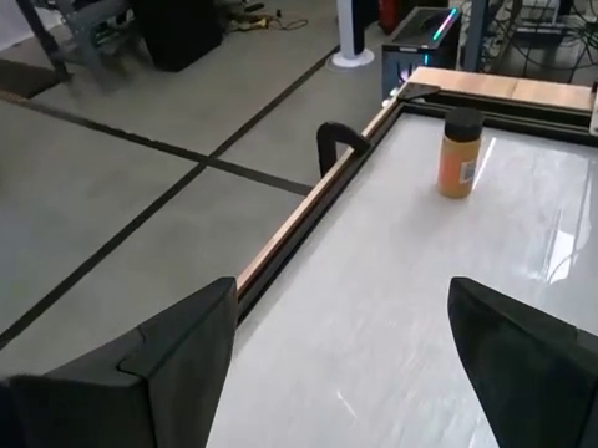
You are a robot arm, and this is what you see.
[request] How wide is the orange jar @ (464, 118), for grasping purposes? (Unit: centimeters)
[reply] 4.4 cm
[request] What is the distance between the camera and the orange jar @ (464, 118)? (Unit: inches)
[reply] 19.2 in
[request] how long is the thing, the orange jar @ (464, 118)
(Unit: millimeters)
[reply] 116 mm
